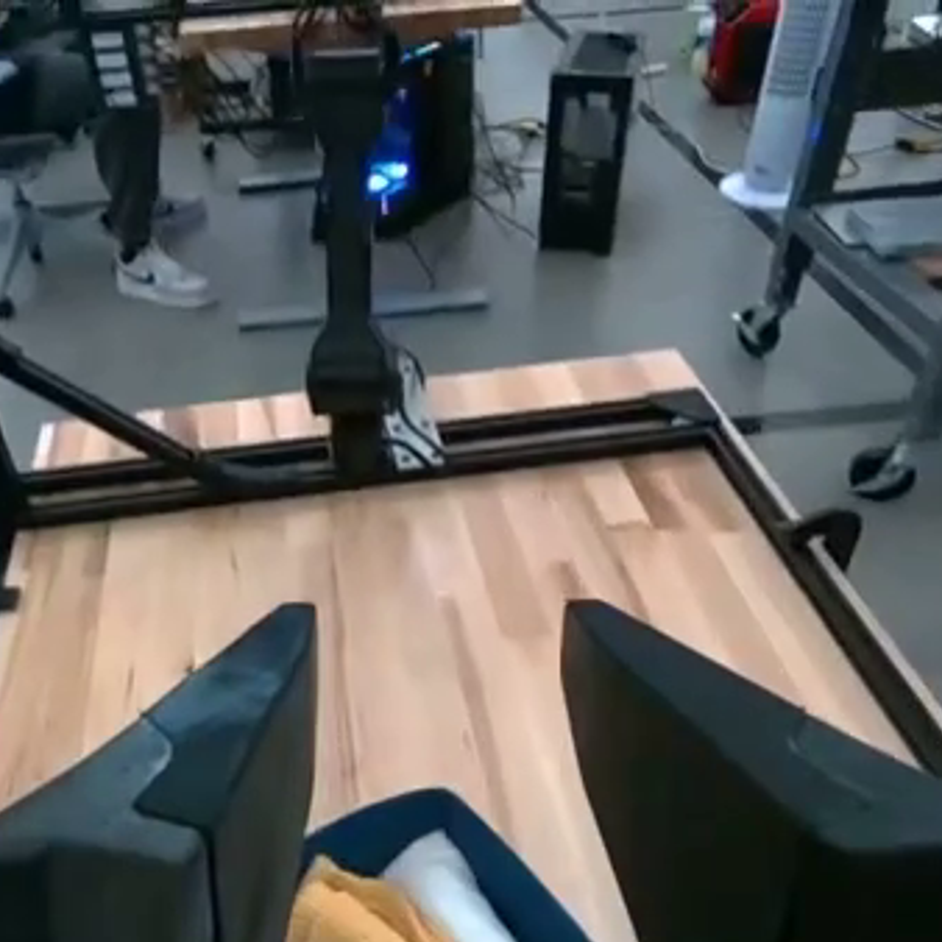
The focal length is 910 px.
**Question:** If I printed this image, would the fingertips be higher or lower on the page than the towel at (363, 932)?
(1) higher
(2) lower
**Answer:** 1

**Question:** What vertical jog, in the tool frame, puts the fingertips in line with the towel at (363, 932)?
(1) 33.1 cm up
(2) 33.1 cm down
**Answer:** 2

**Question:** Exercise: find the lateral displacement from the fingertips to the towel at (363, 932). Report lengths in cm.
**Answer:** 0.8 cm to the left.

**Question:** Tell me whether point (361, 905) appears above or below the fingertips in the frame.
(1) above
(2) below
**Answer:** 2

